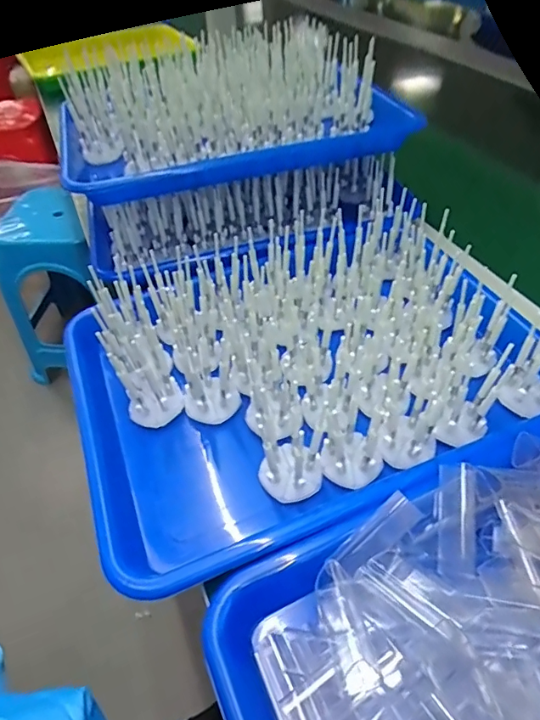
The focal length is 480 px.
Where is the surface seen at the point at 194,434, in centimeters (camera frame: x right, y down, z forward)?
(-5.3, 5.2, 34.1)

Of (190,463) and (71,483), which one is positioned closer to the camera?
(190,463)

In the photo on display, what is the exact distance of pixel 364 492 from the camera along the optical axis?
278mm

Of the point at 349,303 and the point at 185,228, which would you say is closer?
the point at 349,303

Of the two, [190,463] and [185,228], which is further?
[185,228]

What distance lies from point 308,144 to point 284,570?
358 mm

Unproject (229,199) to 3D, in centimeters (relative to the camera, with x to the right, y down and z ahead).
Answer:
(-3.9, -15.4, 46.6)

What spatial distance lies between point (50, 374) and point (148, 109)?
1.200m

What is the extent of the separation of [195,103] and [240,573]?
0.432 metres

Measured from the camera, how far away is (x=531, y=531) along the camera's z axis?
9.48 inches

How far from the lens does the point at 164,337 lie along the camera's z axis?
0.409 metres

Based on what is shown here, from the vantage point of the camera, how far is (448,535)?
254 mm

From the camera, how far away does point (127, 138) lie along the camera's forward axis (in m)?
0.439

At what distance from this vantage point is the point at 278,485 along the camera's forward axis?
0.300 metres

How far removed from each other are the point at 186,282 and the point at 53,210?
1.114 metres

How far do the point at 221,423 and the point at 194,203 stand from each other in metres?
0.219

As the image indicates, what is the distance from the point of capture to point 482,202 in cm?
132.8

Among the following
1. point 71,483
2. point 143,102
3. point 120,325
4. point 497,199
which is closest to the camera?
point 120,325

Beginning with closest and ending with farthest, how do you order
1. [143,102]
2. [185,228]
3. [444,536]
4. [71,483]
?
[444,536] < [143,102] < [185,228] < [71,483]

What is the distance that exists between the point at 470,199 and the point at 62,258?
1.090 metres

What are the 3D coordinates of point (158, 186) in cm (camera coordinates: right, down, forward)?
(-9.6, -14.9, 41.6)

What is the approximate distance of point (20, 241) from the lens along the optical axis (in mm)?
1171

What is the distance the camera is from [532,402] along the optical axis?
33.3cm
